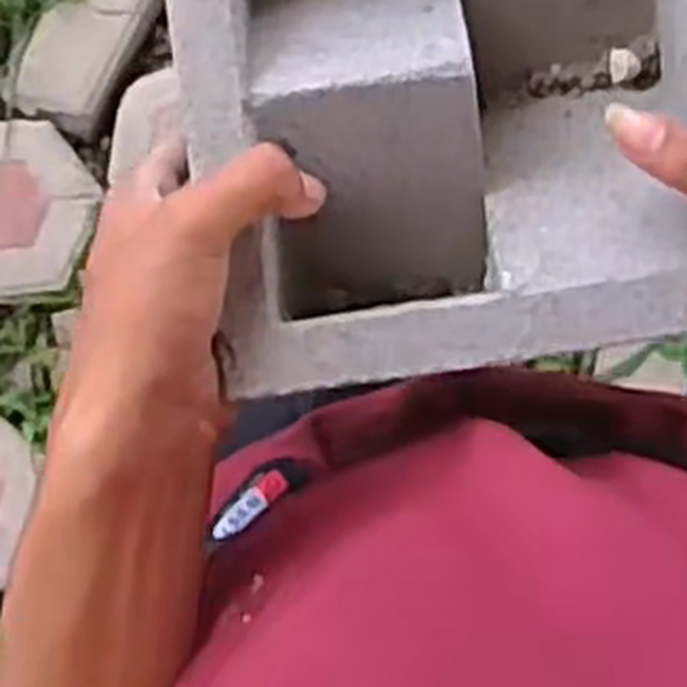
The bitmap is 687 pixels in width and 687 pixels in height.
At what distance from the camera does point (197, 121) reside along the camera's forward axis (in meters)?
0.44

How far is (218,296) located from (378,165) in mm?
78

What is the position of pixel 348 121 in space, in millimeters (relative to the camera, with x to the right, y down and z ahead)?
(2, -78, 442)

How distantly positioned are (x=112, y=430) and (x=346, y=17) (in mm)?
167

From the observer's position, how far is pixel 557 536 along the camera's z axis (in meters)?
0.36

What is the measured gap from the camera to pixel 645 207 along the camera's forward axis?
0.45m

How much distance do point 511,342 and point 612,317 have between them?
35 millimetres

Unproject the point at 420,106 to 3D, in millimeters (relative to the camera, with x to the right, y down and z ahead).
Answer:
(27, -82, 438)

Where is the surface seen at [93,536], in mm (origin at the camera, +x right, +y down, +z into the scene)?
(-78, 60, 413)

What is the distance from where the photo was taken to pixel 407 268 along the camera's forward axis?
1.581 feet

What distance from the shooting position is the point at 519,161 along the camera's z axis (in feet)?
1.55

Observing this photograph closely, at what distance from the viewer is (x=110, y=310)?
1.381 feet

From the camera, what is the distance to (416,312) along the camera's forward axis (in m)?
0.43

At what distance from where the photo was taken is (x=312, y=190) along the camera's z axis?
0.44 m

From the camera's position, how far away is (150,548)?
426 mm

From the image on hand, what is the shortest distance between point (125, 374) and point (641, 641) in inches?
7.50

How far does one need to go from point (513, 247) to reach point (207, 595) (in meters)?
0.16

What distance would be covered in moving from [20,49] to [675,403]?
117.5 cm
